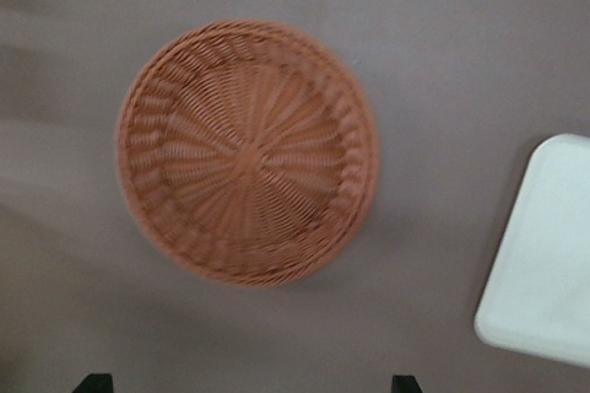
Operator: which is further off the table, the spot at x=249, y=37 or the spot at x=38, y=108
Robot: the spot at x=249, y=37
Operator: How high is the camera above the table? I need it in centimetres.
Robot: roughly 57.7 cm
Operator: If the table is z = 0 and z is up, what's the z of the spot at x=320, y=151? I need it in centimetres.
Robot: roughly 1.5 cm
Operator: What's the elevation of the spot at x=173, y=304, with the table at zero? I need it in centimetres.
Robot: roughly 0.0 cm
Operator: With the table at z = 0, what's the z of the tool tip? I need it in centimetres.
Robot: roughly 43.3 cm
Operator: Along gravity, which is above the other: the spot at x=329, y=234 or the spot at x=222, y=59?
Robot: the spot at x=329, y=234
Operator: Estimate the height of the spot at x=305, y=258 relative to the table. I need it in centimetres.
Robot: roughly 4.8 cm
